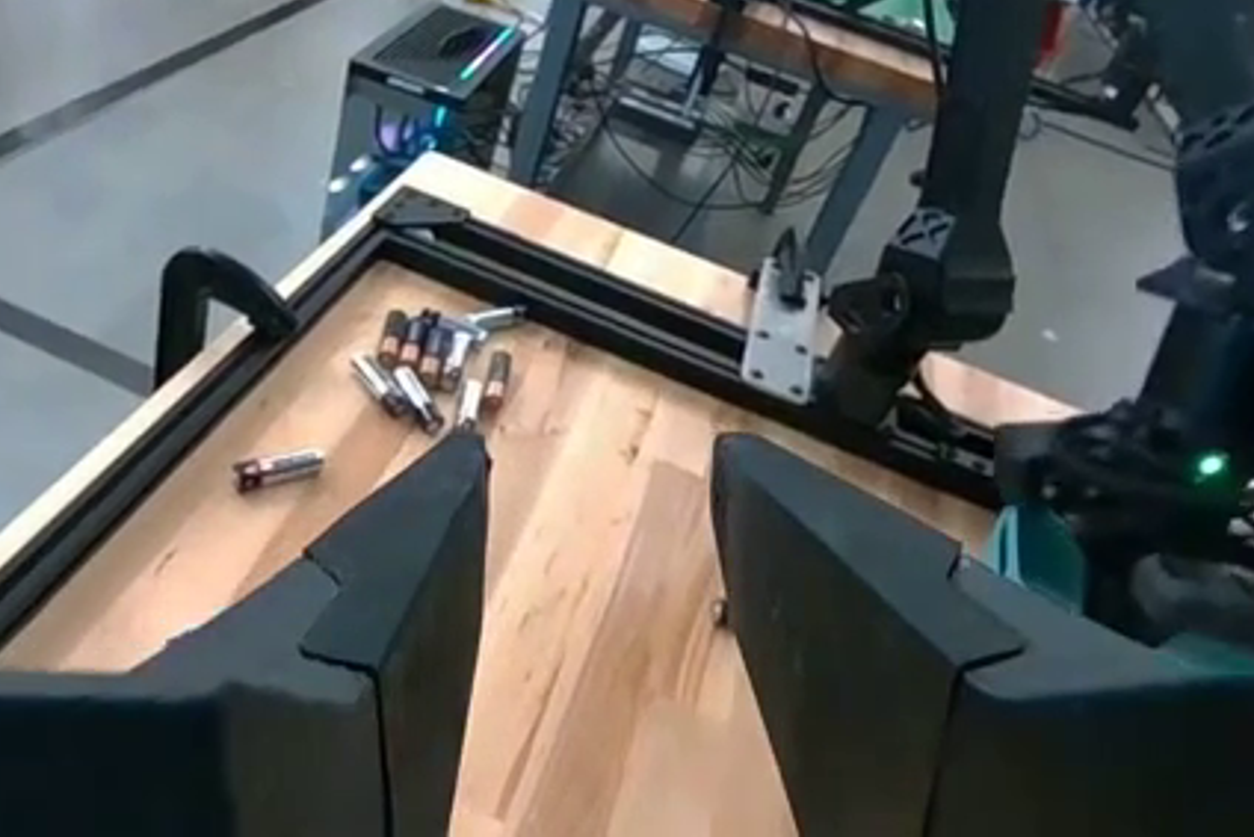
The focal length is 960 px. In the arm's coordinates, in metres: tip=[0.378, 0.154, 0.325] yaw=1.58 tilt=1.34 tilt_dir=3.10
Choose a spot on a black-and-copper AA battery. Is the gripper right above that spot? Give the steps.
Black-and-copper AA battery: pixel (261, 471)
Spot straight below the gripper: below the image
Error right in the image ≈ -0.090 m
Error up in the image ≈ 0.306 m
Image right, in the arm's axes = (cos(yaw), sin(yaw)) = (cos(1.58), sin(1.58)) = (-0.009, 1.000)
Image up, in the arm's axes = (-sin(yaw), cos(yaw)) = (-1.000, -0.009)
Move = error right × image right + error up × image up = -0.090 × (-0.009, 1.000) + 0.306 × (-1.000, -0.009) = (-0.305, -0.093) m
New position = tip + move = (0.378, 0.154) + (-0.305, -0.093) = (0.073, 0.061) m
Distance to move = √((-0.305)² + (-0.093)²) = 0.319 m
Lined up (within 0.02 m)? 0.319 ≥ 0.02, so no
